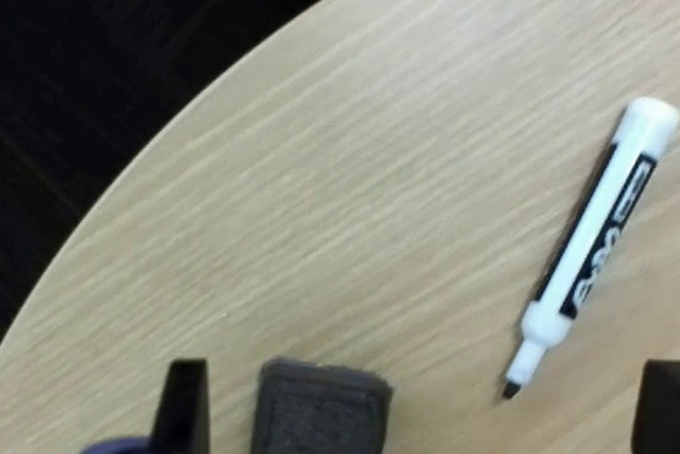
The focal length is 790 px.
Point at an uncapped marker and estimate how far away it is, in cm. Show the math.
Location: (591, 233)
Endpoints: (514, 394), (660, 99)
Apparent size = sqrt((660 - 514)^2 + (394 - 99)^2) = 329 px
Physical size: about 11.8 cm
Depth = focal length * physical size / apparent size = 790 * 11.8 / 329 = 28.3 cm
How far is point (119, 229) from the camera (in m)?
0.314
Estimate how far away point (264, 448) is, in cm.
30.7
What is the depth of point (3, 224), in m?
1.062
